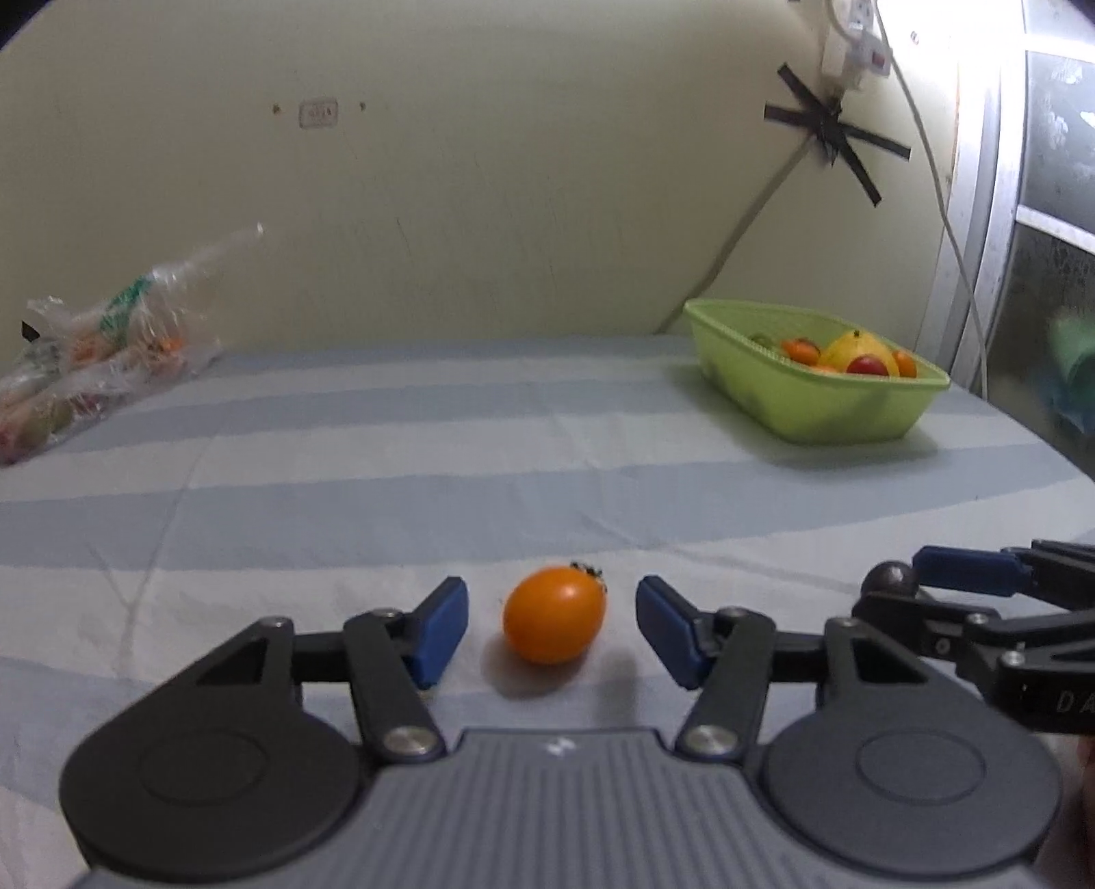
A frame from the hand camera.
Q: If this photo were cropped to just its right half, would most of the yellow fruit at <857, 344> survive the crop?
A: yes
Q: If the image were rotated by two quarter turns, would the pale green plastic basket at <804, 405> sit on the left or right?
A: left
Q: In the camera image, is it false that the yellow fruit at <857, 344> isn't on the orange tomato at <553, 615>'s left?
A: no
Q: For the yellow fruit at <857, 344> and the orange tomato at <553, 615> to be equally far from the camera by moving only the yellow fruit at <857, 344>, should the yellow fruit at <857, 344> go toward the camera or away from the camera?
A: toward the camera
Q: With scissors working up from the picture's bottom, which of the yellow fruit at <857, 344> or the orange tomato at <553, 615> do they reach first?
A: the orange tomato
